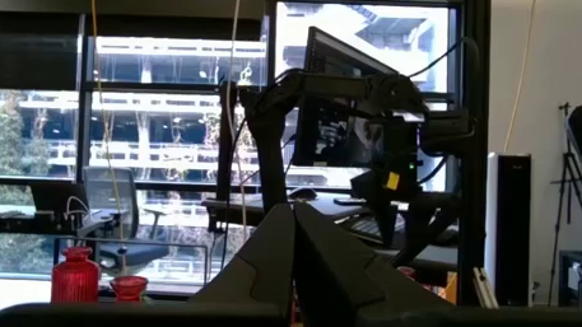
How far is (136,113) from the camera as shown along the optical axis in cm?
313.4

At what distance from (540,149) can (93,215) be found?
10.816 feet

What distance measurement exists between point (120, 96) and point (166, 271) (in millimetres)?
1399

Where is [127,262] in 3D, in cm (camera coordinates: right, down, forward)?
(-105.9, 64.4, 260.2)

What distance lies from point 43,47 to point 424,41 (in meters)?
3.04

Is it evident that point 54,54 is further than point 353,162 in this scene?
Yes

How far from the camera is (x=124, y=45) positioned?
10.107 ft

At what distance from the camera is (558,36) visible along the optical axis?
11.051 feet

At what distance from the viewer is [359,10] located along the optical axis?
3.38 meters

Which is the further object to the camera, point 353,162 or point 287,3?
point 287,3

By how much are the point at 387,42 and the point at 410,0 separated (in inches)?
14.24

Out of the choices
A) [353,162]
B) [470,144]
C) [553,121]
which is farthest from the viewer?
[553,121]

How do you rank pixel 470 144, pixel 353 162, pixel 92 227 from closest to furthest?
1. pixel 470 144
2. pixel 353 162
3. pixel 92 227

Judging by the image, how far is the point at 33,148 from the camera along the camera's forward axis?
3022mm

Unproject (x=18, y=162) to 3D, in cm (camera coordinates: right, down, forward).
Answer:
(-212.8, -0.7, 301.3)

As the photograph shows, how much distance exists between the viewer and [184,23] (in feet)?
10.21

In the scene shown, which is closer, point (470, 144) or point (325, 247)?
point (325, 247)

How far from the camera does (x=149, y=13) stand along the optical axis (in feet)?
9.82

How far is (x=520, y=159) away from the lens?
164.6 centimetres

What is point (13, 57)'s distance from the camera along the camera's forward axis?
294.1 cm

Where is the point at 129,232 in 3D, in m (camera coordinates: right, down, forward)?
(-1.140, 0.484, 2.819)

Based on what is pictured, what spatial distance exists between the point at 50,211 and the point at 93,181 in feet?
3.79

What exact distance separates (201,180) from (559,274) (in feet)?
9.22
